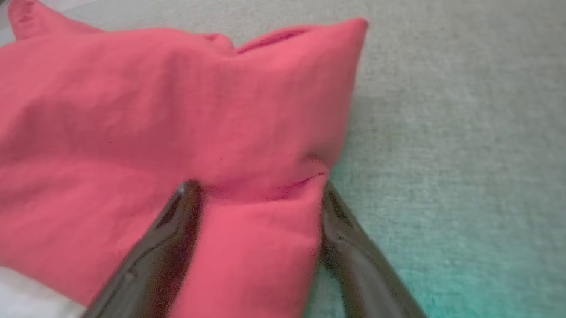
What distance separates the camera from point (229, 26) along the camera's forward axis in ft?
0.59

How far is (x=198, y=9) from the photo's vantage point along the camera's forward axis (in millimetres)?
203

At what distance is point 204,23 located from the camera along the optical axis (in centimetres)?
18.9

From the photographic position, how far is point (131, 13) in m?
0.23
